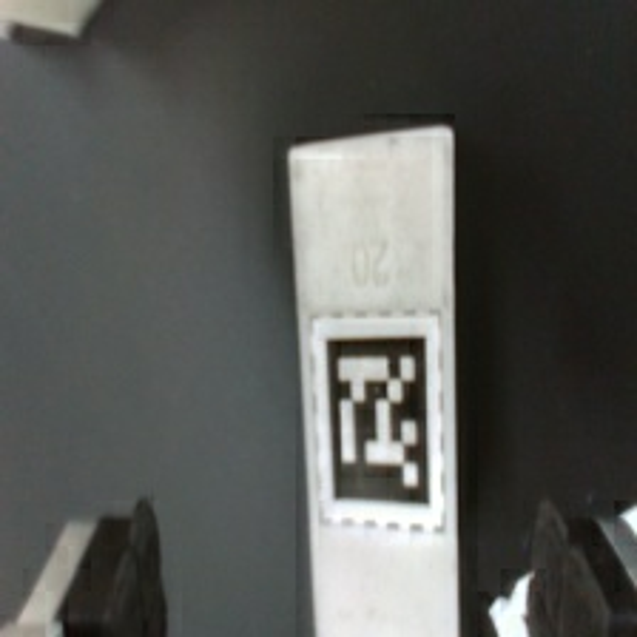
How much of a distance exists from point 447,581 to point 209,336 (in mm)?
75

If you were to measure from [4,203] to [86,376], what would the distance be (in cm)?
3.9

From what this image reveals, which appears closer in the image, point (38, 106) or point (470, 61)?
point (470, 61)

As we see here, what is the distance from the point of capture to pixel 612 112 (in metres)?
0.099

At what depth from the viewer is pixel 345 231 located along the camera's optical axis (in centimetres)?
8.6

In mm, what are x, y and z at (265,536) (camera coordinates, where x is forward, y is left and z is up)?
(135, 17, -38)

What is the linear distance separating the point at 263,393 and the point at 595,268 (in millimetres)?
86

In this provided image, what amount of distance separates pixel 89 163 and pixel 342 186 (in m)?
0.085

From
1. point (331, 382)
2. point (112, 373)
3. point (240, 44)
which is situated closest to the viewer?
point (331, 382)

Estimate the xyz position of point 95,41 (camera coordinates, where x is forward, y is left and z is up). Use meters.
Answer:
(0.125, 0.063, 0.042)

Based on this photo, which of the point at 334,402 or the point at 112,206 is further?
the point at 112,206

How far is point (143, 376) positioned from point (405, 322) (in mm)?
87

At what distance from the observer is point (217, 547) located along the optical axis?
140 millimetres

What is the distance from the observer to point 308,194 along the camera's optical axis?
86 mm

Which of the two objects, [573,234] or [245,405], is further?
[245,405]

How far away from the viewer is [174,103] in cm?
12.2

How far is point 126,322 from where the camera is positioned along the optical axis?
13.5 cm

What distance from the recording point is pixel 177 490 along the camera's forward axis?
14.0 cm

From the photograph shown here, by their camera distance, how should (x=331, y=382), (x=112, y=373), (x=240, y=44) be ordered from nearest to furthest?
(x=331, y=382)
(x=240, y=44)
(x=112, y=373)

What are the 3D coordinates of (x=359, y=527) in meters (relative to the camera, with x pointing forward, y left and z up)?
(0.095, -0.008, -0.025)

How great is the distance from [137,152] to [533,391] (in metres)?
0.111

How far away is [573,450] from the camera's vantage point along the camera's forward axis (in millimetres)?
112

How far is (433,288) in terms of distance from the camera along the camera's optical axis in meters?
0.084
